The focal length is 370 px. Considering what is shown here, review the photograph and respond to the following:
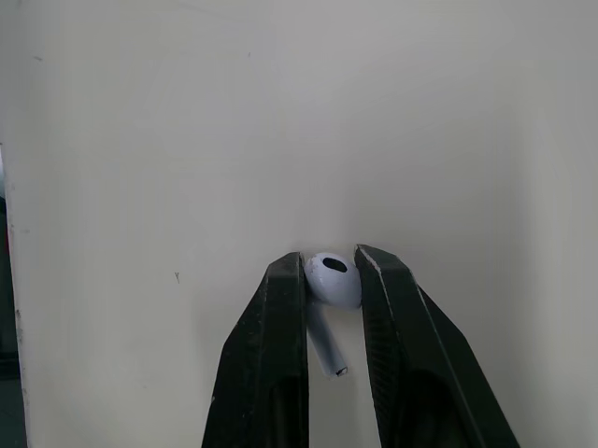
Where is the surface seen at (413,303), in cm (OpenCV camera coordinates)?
(2.2, 1.5, 7.0)

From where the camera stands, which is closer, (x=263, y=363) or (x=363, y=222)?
(x=263, y=363)

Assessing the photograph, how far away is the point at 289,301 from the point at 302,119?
2.04 inches

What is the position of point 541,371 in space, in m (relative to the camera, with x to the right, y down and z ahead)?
(0.066, 0.040, 0.099)

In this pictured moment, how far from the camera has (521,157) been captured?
9.7 centimetres

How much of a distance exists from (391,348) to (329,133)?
0.191ft

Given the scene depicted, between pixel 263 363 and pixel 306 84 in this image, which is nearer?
pixel 263 363

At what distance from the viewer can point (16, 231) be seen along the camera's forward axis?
10.6 cm

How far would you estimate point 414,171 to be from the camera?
0.098 m

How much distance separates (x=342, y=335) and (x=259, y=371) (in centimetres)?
3.9

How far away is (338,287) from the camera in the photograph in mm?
92

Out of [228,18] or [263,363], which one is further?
[228,18]

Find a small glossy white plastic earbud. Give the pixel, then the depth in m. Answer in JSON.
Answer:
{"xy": [334, 282], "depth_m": 0.092}

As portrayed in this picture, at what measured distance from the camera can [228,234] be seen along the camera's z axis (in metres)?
0.104

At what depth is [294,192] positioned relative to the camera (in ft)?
0.333

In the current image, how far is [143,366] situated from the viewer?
0.107 metres

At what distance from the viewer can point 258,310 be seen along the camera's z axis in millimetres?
73

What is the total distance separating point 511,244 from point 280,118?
7.2cm
